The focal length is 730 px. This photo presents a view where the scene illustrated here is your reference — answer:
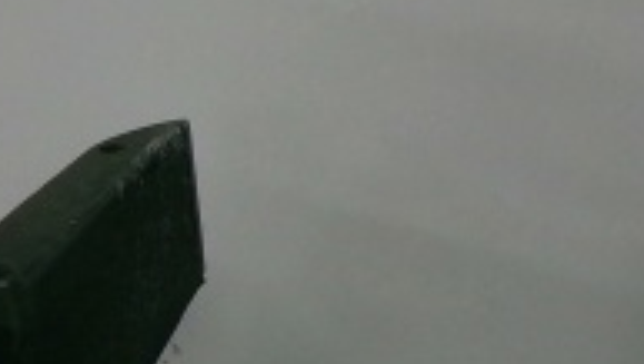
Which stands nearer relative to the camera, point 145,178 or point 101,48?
point 145,178

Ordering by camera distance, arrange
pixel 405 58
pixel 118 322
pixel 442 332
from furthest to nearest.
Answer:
pixel 405 58 → pixel 442 332 → pixel 118 322

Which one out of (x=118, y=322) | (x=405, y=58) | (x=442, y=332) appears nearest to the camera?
(x=118, y=322)

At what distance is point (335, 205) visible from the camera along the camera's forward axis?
0.126m

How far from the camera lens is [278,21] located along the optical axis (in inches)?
5.70

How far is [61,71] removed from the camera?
14.6cm

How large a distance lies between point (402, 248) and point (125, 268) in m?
0.054

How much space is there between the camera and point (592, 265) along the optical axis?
0.116m

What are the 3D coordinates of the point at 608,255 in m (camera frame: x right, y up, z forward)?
(0.047, -0.012, 0.116)

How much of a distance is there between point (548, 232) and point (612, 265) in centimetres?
1.2

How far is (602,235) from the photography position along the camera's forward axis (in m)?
0.117

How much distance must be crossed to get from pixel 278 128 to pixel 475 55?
40 mm

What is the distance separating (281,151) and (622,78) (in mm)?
65

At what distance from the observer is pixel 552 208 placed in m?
0.120

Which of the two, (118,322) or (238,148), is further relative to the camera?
(238,148)

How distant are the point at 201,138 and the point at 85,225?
0.215ft

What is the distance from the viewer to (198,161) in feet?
0.437

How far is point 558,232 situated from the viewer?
0.389 ft

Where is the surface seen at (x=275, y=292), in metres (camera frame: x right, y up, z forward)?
(-0.007, -0.017, 0.122)

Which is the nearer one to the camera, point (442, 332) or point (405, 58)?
point (442, 332)

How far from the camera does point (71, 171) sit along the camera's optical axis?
81mm

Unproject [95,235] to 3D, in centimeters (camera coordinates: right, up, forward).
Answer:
(-2.1, -0.5, 7.3)

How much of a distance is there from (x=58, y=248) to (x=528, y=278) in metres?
0.075
